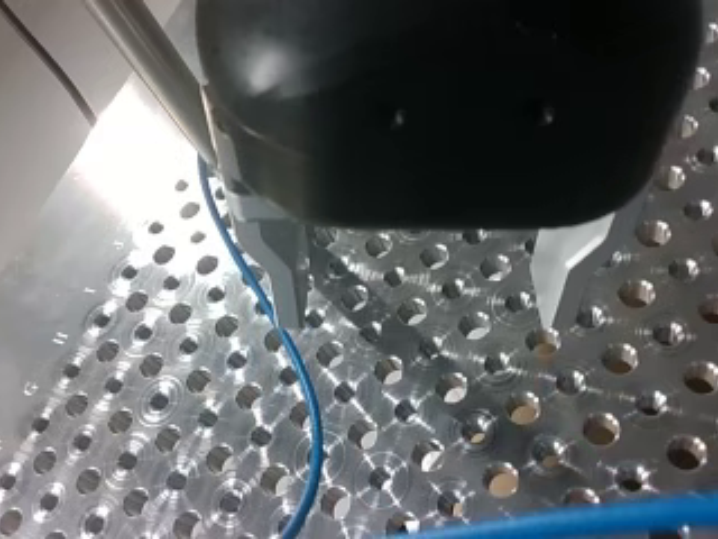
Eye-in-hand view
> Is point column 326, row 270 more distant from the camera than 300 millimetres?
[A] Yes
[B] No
[B]
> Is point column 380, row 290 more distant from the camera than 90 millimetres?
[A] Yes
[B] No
[A]
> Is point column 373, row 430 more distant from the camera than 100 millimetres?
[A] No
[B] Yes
[B]
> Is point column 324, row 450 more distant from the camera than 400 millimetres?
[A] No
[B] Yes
[A]
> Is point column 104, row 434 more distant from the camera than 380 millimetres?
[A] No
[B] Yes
[A]
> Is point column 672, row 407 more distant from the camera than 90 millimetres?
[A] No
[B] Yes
[B]
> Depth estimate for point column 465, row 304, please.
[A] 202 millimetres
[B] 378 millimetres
[A]
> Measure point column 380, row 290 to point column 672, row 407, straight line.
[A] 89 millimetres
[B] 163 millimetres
[A]
